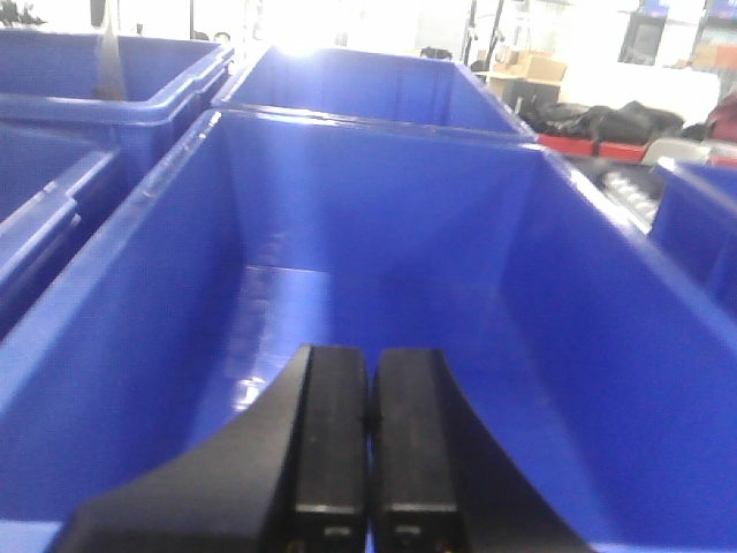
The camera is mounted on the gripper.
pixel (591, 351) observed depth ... 42.1 cm
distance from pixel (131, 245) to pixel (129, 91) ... 47.7 cm
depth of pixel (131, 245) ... 31.3 cm
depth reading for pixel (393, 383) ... 10.8 cm
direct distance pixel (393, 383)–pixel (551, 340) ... 41.4 cm
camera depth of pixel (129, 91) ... 71.6 cm
